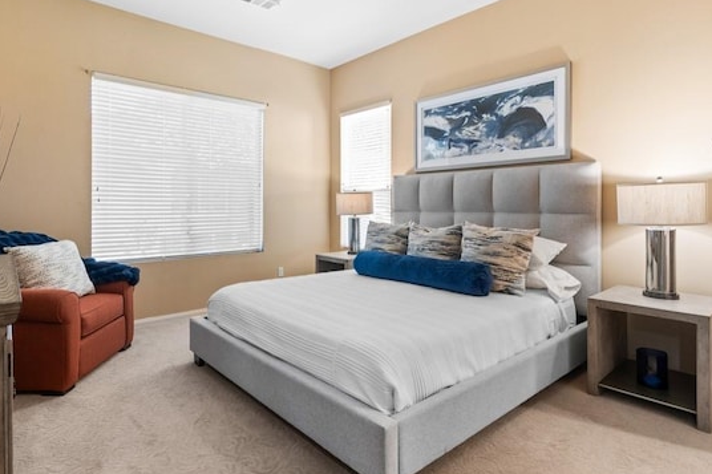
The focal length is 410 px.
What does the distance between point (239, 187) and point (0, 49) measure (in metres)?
2.24

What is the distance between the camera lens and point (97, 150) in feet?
11.6

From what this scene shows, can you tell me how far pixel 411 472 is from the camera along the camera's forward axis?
5.21 ft

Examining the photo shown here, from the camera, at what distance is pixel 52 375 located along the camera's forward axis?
2.34 metres

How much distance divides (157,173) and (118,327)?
1.57 metres

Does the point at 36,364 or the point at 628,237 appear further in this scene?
the point at 628,237

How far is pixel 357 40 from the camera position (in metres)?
4.38

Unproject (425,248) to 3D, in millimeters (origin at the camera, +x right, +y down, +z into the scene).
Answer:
(532, 94, 3189)

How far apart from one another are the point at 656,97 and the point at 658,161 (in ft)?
1.37

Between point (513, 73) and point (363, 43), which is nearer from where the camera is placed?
point (513, 73)

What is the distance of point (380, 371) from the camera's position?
160 cm

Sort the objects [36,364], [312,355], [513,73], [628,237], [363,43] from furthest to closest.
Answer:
[363,43] → [513,73] → [628,237] → [36,364] → [312,355]

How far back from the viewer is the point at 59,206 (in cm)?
335

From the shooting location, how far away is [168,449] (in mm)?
1883

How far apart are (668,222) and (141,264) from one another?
13.3 ft

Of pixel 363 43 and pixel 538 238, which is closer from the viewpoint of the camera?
pixel 538 238

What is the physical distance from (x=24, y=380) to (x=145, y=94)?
2636 mm

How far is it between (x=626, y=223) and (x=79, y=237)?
4135 mm

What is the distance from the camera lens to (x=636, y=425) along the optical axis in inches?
87.1

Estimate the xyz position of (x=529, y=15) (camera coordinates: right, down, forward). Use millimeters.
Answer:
(1389, -1787, 3386)

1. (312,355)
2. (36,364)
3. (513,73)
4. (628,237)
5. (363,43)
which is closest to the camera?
(312,355)

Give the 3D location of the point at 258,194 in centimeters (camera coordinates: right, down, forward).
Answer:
(-113, -48, 463)

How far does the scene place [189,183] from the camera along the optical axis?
4.09 m
